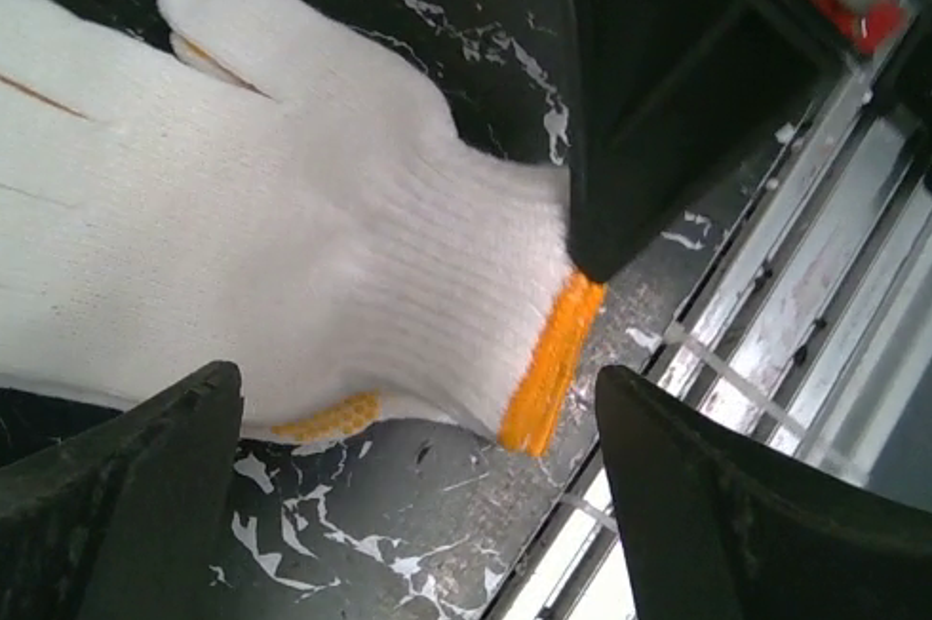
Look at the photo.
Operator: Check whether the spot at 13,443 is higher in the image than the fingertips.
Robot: no
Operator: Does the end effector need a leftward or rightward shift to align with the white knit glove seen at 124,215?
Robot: left
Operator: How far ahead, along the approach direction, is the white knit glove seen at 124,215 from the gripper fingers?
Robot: roughly 8.3 cm
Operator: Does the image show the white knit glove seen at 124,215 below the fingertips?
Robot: no
